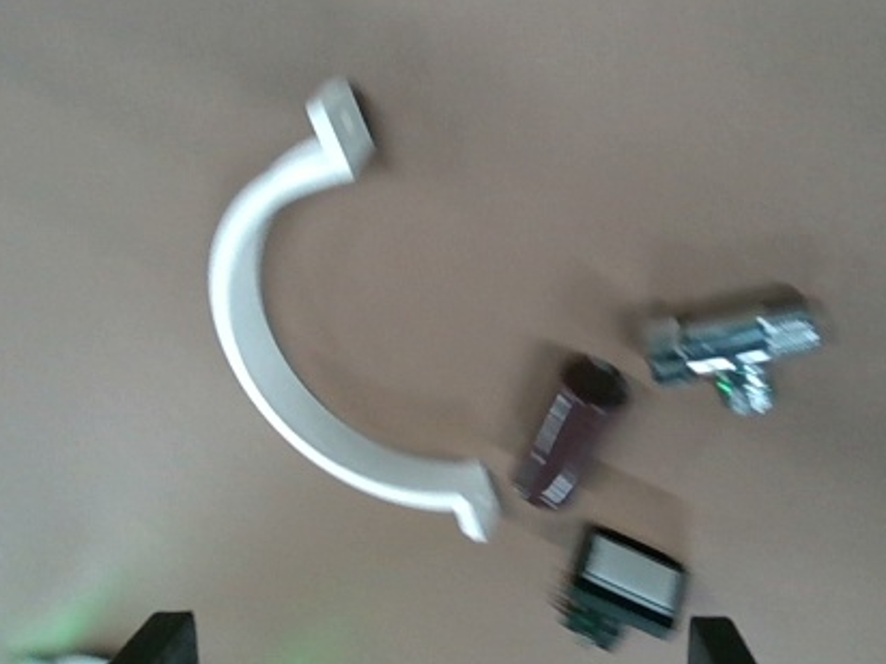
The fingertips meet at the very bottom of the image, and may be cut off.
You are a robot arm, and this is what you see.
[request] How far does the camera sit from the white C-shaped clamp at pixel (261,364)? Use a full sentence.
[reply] Seen from the camera, the white C-shaped clamp at pixel (261,364) lies at a depth of 0.367 m.
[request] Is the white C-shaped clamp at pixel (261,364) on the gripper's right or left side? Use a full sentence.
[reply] The white C-shaped clamp at pixel (261,364) lies to the gripper's left.
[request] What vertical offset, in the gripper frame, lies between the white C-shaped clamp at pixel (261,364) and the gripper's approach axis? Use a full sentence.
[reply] On the wrist cam picture, the white C-shaped clamp at pixel (261,364) is away from where the fingers aim, vertically, by 0.036 m up.
